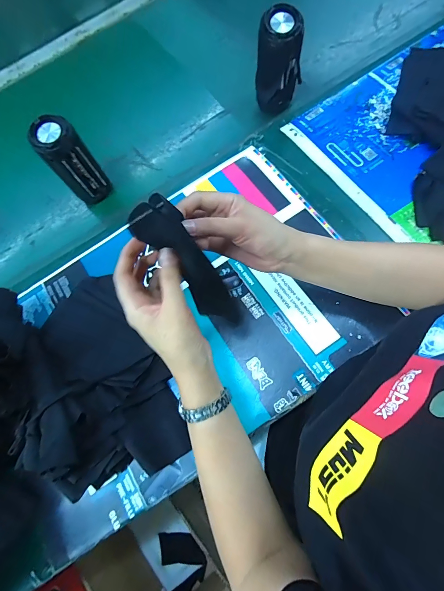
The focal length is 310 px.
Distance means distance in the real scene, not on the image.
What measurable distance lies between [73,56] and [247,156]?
0.48 meters

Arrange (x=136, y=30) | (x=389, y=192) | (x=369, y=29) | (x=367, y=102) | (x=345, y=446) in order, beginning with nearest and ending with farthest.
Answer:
(x=345, y=446) < (x=389, y=192) < (x=367, y=102) < (x=369, y=29) < (x=136, y=30)

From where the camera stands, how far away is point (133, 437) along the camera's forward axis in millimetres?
377

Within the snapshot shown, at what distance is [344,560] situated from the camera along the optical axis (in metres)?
0.18

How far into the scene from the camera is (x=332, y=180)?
19.16 inches

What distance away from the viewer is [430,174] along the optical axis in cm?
46.1

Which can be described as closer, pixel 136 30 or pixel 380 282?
pixel 380 282

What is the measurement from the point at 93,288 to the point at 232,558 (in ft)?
1.24

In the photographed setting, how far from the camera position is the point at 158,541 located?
0.96m

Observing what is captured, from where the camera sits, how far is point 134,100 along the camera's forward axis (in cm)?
62.7

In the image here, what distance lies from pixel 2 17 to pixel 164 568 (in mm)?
1600

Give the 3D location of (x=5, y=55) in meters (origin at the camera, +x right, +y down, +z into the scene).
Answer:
(-0.580, -0.643, 0.821)

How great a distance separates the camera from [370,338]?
15.94 inches

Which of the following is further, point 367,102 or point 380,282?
point 367,102

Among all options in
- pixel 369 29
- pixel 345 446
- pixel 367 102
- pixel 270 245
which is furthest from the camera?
pixel 369 29

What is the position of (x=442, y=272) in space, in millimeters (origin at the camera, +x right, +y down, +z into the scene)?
(232, -25, 323)

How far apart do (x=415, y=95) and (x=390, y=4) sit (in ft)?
0.91

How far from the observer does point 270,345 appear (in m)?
0.43

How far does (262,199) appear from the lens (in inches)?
19.48

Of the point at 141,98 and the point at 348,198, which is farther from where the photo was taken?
the point at 141,98

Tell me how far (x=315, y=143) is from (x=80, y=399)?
0.53m

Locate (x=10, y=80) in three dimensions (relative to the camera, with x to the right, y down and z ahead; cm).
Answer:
(-46.0, -46.9, 66.6)

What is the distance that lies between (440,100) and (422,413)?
0.49 meters
